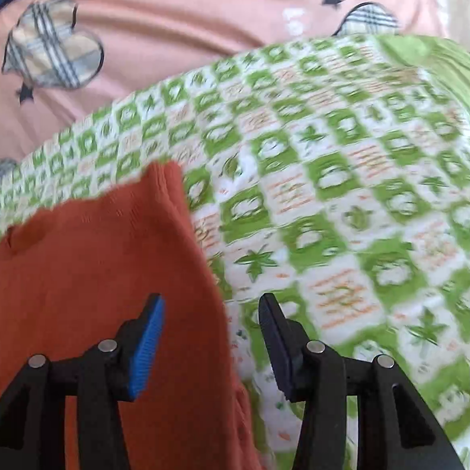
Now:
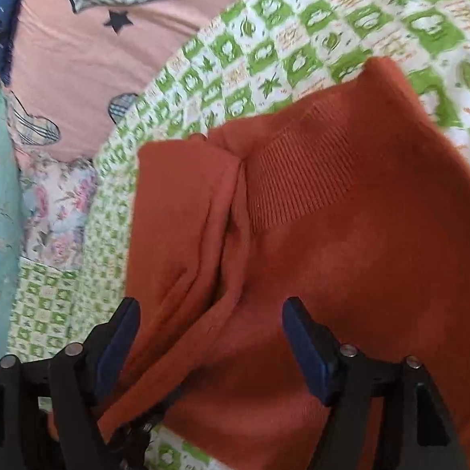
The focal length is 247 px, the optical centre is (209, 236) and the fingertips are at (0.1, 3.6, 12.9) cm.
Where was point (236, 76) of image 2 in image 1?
[86, 167]
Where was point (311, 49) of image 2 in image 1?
[138, 153]
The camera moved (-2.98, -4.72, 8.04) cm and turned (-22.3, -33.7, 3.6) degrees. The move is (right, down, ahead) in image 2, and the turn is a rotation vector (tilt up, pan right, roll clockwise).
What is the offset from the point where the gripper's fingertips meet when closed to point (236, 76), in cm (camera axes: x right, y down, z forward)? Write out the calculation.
Match in image 1: (86, 167)
Lens distortion: too large to triangulate
Depth by eye ≈ 24.1 cm
Right of the camera ≈ 3.1 cm
Down from the camera ≈ -18.5 cm
From the fingertips = (right, down, depth) - fingertips = (3.1, -18.5, 24.1) - (0.1, 3.6, 12.9) = (3.0, -22.1, 11.2) cm
Between the fingers? no
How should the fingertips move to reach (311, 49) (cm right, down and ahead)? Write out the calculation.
Match in image 1: (138, 153)
Lens distortion: too large to triangulate
Depth by eye ≈ 16.2 cm
Right of the camera ≈ 9.3 cm
Down from the camera ≈ -16.9 cm
From the fingertips = (right, down, depth) - fingertips = (9.3, -16.9, 16.2) - (0.1, 3.6, 12.9) = (9.2, -20.5, 3.3) cm
Between the fingers? no
